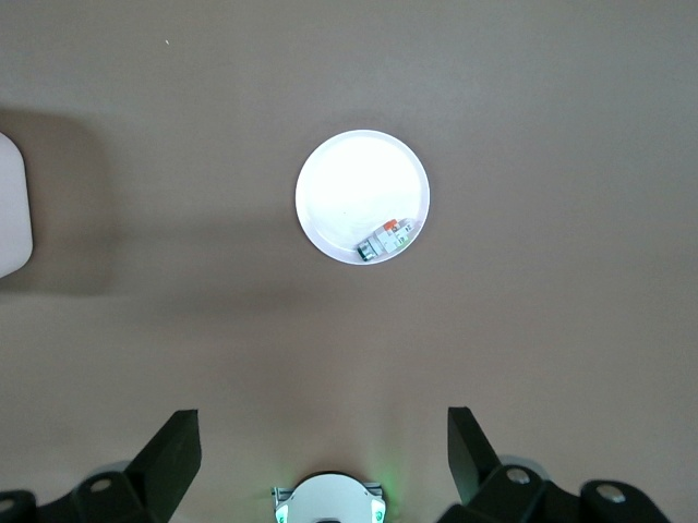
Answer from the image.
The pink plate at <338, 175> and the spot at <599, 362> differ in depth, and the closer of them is the pink plate at <338, 175>.
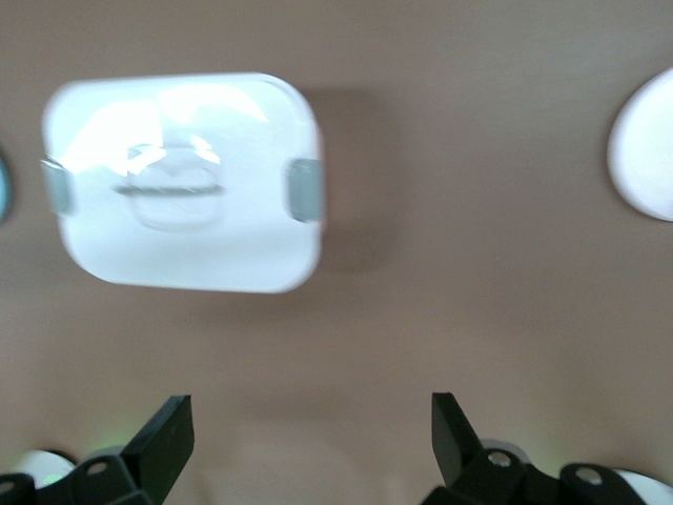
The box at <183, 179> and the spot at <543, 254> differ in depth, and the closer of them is the box at <183, 179>.
